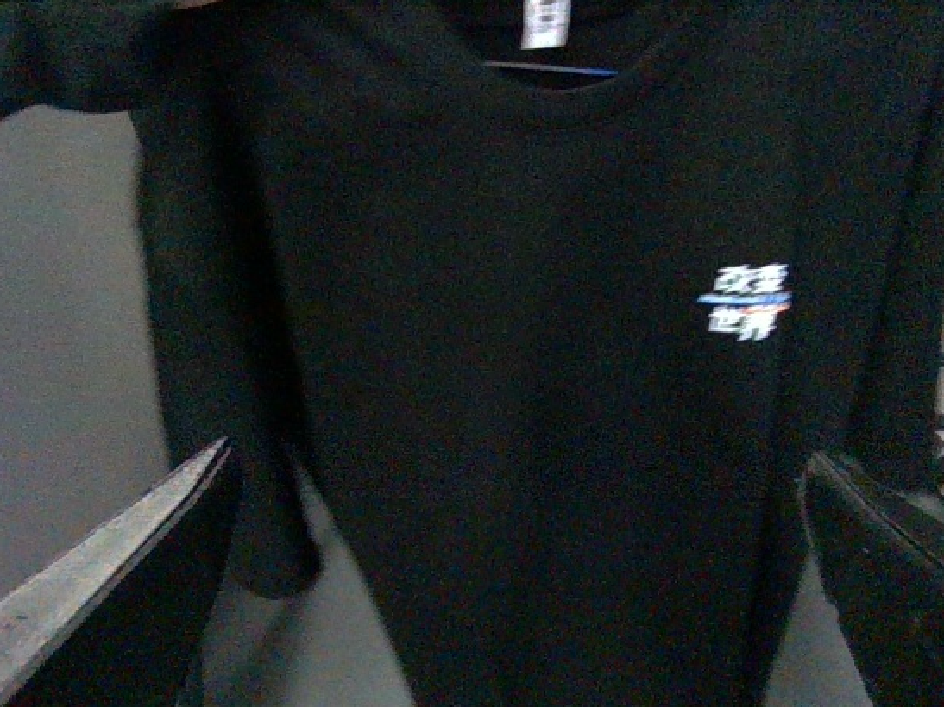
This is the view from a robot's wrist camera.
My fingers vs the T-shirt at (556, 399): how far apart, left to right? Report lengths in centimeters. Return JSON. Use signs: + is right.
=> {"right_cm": 4.7}
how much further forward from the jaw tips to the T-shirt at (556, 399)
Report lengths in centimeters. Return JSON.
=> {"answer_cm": 22.7}
